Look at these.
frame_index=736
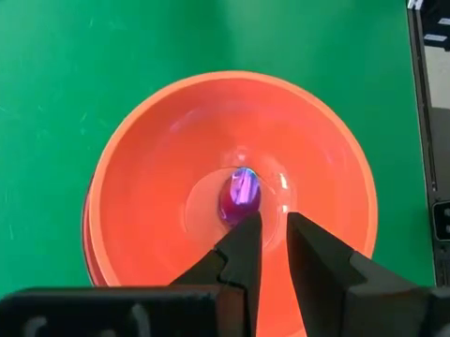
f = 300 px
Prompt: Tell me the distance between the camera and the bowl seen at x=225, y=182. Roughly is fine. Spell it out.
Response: Thirty-five centimetres

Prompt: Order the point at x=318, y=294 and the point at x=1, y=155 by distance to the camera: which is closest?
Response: The point at x=318, y=294

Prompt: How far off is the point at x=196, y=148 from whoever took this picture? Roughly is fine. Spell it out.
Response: Thirty-three centimetres

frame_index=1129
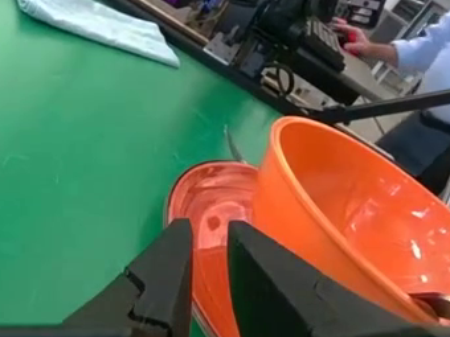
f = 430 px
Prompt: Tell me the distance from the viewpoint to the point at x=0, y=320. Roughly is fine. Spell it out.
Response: Nineteen centimetres

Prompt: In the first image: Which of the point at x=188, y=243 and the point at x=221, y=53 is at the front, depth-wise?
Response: The point at x=188, y=243

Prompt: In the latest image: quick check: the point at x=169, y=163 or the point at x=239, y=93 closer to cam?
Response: The point at x=169, y=163

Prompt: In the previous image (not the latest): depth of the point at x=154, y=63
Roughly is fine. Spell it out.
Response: Forty-one centimetres

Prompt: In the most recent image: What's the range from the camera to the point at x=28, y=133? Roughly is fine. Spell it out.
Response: Thirty centimetres

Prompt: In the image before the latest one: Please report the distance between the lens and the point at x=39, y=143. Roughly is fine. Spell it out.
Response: Thirty-eight centimetres

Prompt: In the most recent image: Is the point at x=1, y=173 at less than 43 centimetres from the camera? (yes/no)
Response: Yes

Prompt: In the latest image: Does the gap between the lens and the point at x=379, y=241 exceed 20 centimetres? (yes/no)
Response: Yes

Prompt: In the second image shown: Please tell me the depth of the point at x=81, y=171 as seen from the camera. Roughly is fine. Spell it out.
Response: Thirty centimetres

